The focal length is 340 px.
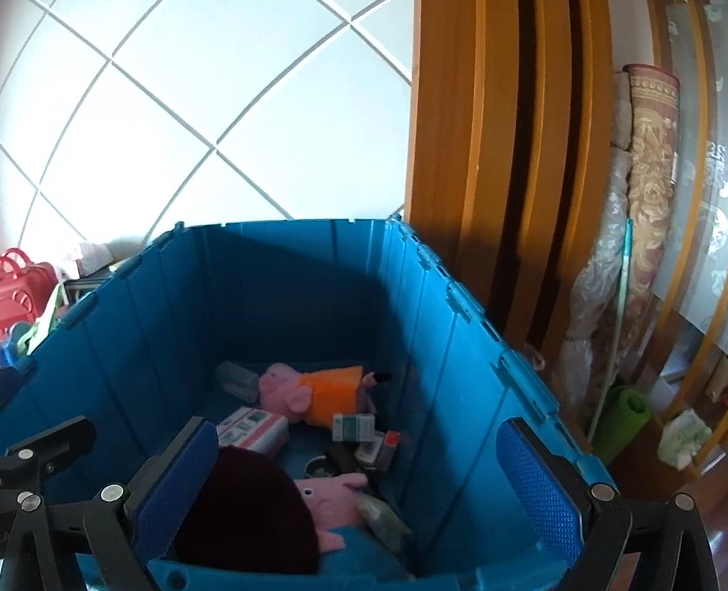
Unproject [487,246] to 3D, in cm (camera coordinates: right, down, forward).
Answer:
(27.1, -10.9, 70.6)

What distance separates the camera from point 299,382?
528 mm

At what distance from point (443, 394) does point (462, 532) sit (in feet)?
0.447

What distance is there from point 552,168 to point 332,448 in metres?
0.706

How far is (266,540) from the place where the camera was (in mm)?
255

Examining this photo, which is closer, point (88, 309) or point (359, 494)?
point (88, 309)

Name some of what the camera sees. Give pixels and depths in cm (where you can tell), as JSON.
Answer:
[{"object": "orange dress", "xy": [321, 391], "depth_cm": 50.3}, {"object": "big blue crate", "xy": [145, 320], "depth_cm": 38.0}, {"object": "rolled carpet", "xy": [650, 183]}, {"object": "green mat roll", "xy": [623, 418], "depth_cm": 79.7}]

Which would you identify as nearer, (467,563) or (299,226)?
(467,563)

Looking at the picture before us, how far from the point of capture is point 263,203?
74.0 cm

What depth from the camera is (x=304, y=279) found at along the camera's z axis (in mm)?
616

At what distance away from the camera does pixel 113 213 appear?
2.319 ft

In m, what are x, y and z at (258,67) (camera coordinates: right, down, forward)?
(-0.227, -0.508, 0.601)

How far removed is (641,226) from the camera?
27.07 inches

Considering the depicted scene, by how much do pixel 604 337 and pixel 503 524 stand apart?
35.89 inches

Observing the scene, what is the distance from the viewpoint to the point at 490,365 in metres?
0.233

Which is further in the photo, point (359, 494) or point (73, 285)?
point (73, 285)

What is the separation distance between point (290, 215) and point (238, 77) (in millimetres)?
357

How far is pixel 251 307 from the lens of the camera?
2.040 feet
